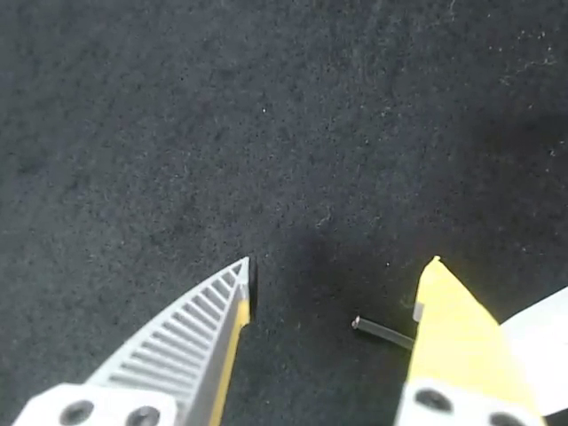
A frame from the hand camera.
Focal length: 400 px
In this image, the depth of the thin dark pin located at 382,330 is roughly 15.3 centimetres.
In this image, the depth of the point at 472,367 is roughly 7.8 centimetres.
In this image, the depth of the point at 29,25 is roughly 15.5 centimetres.
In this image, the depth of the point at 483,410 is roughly 6.6 centimetres.
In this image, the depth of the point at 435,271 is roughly 10.9 centimetres.
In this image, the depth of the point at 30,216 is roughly 15.5 centimetres.
